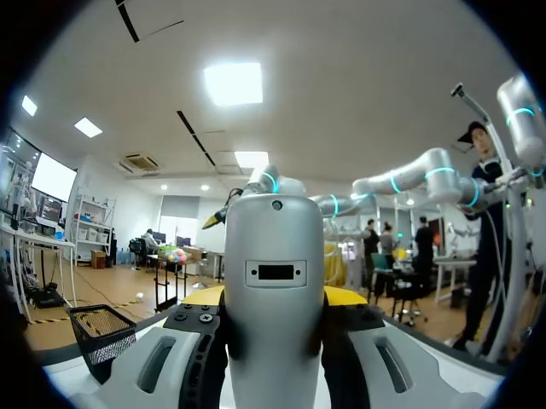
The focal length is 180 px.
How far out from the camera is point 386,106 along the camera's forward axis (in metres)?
1.68

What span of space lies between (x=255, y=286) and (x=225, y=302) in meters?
0.02

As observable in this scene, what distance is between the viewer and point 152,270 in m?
3.83

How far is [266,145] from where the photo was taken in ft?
9.49

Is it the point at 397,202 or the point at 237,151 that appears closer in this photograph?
the point at 237,151

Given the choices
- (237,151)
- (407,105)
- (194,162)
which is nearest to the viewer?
(407,105)

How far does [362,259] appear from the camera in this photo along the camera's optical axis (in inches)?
79.69

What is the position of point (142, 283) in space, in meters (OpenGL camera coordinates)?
(-2.625, -1.409, -2.576)

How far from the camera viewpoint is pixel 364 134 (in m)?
2.33

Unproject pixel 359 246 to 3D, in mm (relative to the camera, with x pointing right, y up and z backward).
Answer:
(1003, -436, -2014)

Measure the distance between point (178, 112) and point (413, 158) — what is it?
4061mm

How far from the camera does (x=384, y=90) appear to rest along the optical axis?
145.8 cm

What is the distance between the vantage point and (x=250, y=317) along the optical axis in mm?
69

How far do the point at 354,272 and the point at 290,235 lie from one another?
92.60 inches

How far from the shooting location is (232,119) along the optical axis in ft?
7.35

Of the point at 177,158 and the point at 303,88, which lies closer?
the point at 303,88

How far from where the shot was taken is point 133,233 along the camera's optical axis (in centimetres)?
394.1

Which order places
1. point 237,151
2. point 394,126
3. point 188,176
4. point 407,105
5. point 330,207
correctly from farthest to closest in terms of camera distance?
point 188,176 > point 237,151 > point 394,126 > point 407,105 > point 330,207

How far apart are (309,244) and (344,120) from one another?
2.57 meters

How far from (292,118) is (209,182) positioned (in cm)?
291.2

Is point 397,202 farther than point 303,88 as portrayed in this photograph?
Yes

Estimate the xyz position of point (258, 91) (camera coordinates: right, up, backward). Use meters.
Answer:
(-0.200, 1.310, -1.663)

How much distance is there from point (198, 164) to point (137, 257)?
313.5cm
